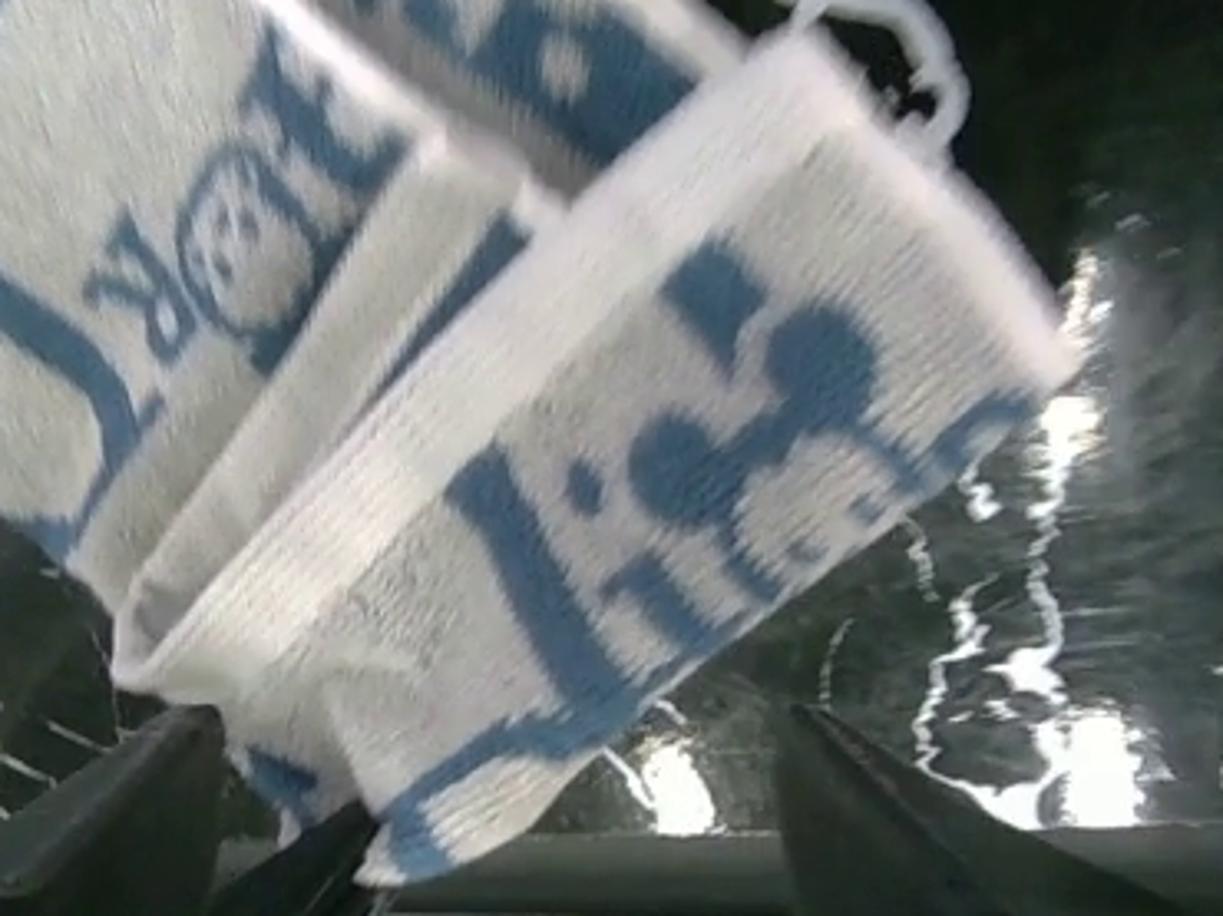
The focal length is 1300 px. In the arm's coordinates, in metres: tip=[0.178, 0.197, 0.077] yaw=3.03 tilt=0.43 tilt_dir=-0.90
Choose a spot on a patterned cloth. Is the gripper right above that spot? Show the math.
Patterned cloth: at (18, 130)
Going straight down, the gripper lands at: (571, 597)
Gap right in the picture ≈ -0.093 m
Gap up in the picture ≈ 0.050 m
Picture right, in the arm's axes = (cos(yaw), sin(yaw)) = (cos(3.03), sin(3.03)) = (-0.994, 0.111)
Picture up, in the arm's axes = (-sin(yaw), cos(yaw)) = (-0.111, -0.994)
Move = gap right * picture right + gap up * picture up = -0.093 * (-0.994, 0.111) + 0.050 * (-0.111, -0.994) = (0.087, -0.060) m
Goal = tip + move = (0.178, 0.197) + (0.087, -0.060) = (0.265, 0.137) m
Length of the move = sqrt(0.087^2 + (-0.060)^2) = 0.106 m
Lined up (within 0.02 m)? 0.106 >= 0.02, so no
